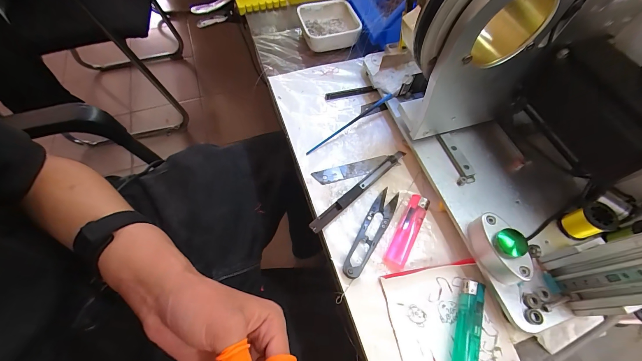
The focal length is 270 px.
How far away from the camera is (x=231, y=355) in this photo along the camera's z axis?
16.9 cm

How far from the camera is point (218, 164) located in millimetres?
429

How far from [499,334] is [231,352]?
221 millimetres

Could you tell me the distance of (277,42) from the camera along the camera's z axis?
16.39 inches

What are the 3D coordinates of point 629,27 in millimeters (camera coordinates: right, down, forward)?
(263, -130, 233)

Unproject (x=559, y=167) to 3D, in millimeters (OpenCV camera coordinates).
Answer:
(251, -14, 288)

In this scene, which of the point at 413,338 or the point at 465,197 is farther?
the point at 465,197

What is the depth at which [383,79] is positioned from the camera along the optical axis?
1.110 feet

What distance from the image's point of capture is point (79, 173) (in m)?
0.291

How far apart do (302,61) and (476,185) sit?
0.277 m

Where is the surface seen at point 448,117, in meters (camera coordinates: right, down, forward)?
(0.128, -0.063, 0.275)

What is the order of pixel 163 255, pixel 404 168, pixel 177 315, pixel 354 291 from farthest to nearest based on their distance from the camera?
pixel 404 168 → pixel 354 291 → pixel 163 255 → pixel 177 315

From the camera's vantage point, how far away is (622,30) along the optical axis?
23.6 centimetres

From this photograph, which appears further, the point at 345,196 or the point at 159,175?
the point at 159,175

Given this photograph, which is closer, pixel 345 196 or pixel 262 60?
pixel 345 196

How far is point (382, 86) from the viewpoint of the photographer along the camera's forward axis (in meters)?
0.333

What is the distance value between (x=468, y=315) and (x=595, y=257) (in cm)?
10.1

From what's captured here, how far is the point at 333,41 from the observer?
377 millimetres

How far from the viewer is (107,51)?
54.90 inches

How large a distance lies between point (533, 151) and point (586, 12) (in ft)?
0.450

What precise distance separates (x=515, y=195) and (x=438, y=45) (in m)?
0.175

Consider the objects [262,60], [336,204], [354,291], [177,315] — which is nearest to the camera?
[177,315]

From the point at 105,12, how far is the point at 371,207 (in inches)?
51.78
